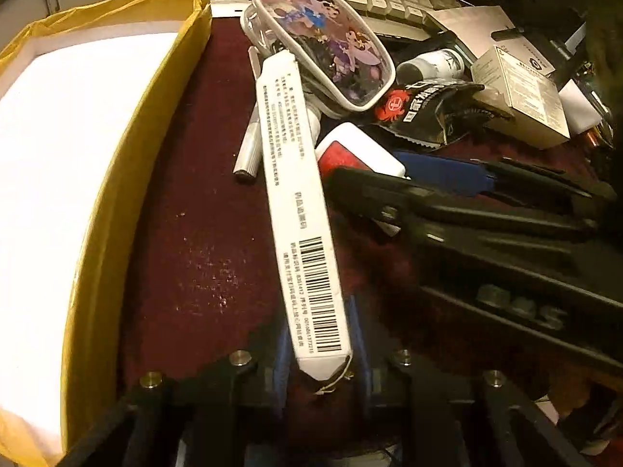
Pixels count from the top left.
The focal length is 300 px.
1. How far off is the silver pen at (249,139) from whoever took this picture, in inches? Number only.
5.9
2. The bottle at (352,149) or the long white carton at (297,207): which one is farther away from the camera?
bottle
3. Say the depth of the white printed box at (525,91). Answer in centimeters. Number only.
21.0
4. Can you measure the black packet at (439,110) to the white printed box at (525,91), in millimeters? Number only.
139
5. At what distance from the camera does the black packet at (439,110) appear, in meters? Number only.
0.163
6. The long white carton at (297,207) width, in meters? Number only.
0.021
